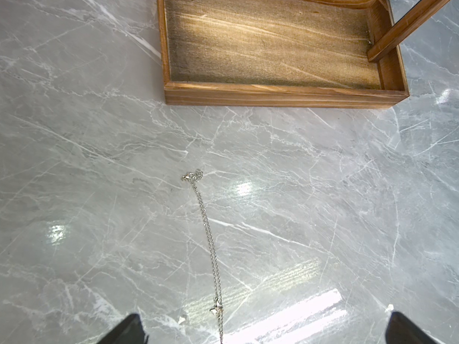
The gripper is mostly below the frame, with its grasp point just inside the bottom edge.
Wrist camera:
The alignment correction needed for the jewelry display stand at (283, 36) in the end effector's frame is twenty-two millimetres to the right and one hundred three millimetres up.
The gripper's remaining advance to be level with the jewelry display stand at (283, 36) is three hundred three millimetres.
